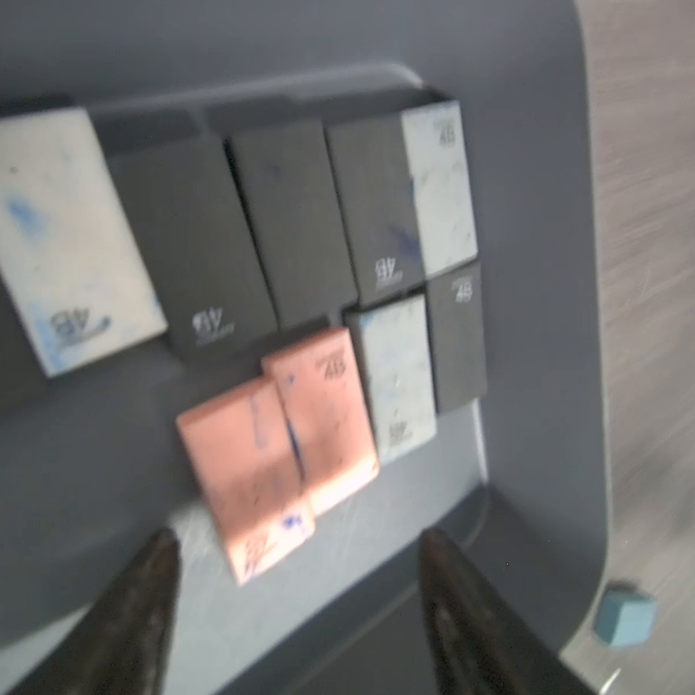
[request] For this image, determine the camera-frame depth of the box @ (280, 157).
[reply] 9 centimetres
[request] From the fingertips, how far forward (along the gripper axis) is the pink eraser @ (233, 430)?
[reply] 1 centimetre
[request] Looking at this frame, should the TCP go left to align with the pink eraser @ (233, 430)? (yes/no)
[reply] Yes
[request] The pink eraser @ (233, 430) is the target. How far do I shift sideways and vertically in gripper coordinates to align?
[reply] Left by 1 centimetre, then up by 3 centimetres
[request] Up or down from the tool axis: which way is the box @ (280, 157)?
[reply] Up
